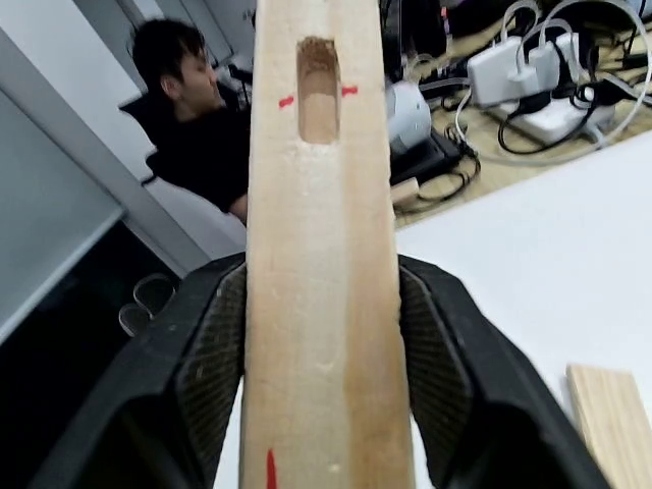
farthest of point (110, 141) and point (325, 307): point (110, 141)
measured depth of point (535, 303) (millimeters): 277
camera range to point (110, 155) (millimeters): 1152
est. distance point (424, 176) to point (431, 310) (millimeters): 468
